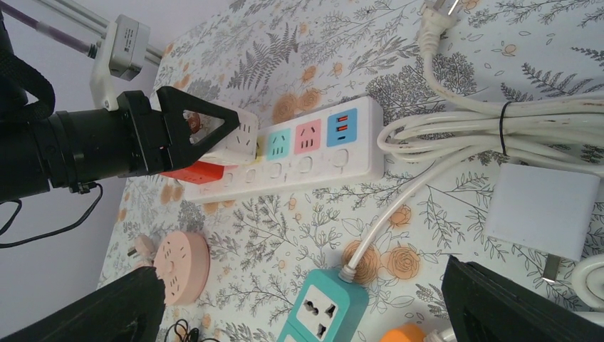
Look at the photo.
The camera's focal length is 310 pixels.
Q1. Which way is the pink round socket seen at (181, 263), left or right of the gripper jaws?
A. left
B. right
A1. A

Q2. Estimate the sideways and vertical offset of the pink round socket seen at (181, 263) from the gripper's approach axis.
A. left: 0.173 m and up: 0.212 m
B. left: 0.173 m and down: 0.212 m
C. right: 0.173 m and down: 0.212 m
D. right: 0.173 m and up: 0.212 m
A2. B

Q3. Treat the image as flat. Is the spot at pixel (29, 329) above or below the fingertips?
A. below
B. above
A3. A

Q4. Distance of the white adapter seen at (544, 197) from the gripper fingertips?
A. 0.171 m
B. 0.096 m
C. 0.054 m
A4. A

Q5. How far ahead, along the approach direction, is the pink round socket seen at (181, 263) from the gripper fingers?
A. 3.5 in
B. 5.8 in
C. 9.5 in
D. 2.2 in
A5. C

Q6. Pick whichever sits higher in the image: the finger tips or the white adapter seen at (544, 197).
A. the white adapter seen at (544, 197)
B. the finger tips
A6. A

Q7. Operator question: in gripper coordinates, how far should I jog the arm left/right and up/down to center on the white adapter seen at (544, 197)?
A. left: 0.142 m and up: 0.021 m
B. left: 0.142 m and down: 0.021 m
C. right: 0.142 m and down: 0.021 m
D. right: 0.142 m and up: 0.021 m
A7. C

